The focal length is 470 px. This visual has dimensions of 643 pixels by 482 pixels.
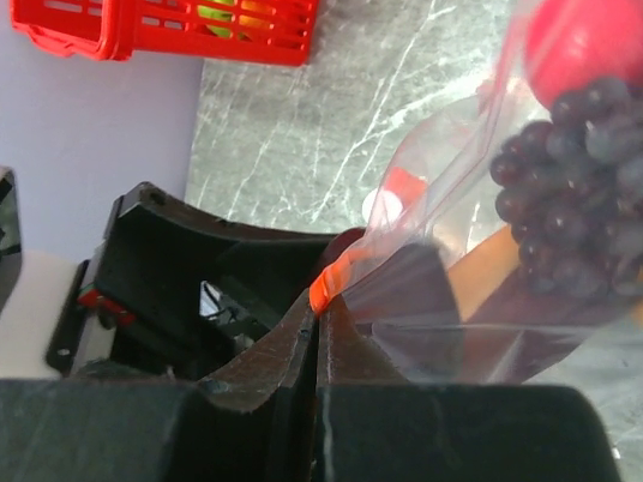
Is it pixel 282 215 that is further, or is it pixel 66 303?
pixel 282 215

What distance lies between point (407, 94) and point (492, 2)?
108 millimetres

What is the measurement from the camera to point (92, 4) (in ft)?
2.015

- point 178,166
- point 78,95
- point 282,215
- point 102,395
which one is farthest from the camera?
point 178,166

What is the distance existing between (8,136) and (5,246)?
0.578 m

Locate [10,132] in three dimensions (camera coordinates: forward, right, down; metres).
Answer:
(0.624, -0.407, -0.142)

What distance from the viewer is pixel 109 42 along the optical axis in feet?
1.232

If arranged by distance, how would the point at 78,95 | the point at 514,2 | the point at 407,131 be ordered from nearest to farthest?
the point at 514,2
the point at 407,131
the point at 78,95

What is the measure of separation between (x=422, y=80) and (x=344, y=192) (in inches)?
5.78

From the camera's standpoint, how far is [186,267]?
213 mm

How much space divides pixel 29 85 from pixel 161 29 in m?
0.322

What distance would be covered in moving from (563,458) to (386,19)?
50.2cm

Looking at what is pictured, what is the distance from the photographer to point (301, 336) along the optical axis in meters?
0.101

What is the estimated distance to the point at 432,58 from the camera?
43.5 cm

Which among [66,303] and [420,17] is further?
[420,17]

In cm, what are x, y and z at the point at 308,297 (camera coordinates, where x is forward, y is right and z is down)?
(13.4, -0.4, 1.6)

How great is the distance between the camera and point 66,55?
17.66 inches

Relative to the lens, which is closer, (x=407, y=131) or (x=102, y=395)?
(x=102, y=395)

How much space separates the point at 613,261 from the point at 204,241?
0.658 feet

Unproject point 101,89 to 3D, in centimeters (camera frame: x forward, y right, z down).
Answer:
(67.6, -31.3, -21.6)

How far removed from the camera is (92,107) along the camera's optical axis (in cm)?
67.8

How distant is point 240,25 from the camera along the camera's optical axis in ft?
1.533

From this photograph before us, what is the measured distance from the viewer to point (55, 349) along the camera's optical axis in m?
0.151
